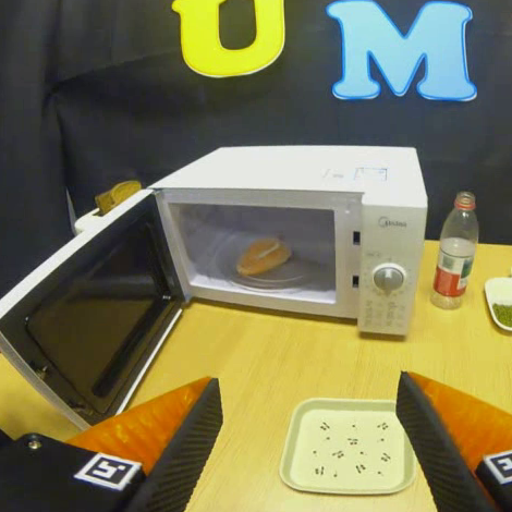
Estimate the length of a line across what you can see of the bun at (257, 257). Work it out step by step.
True size ≈ 10.2 cm
Endpoints: (236, 268), (286, 244)
Size in pixels = √((286 - 236)² + (268 - 244)²) = 55 px
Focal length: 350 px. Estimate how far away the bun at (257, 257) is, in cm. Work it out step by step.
Depth = focal length × true size / size in pixels = 350 × 10.2 / 55 = 64.9 cm
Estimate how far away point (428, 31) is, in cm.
64.0
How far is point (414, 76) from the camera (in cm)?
69.9
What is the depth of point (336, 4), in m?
0.650
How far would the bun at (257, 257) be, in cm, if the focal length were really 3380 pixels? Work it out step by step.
Depth = focal length × true size / size in pixels = 3380 × 10.2 / 55 = 626.8 cm
